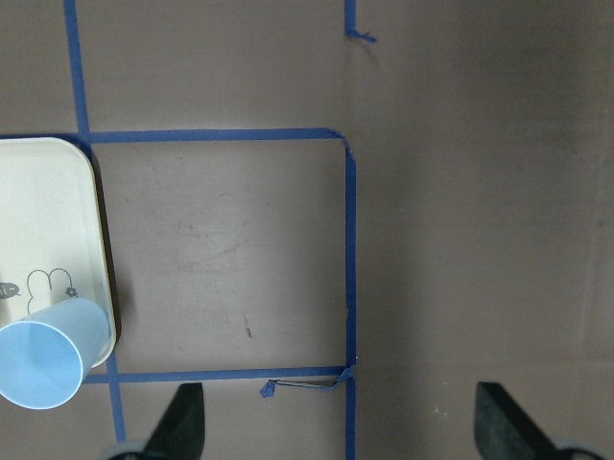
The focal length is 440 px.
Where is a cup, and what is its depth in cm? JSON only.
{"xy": [50, 349], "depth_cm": 41.4}
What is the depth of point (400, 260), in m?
0.432
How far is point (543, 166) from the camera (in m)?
0.418
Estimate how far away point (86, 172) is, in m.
0.400
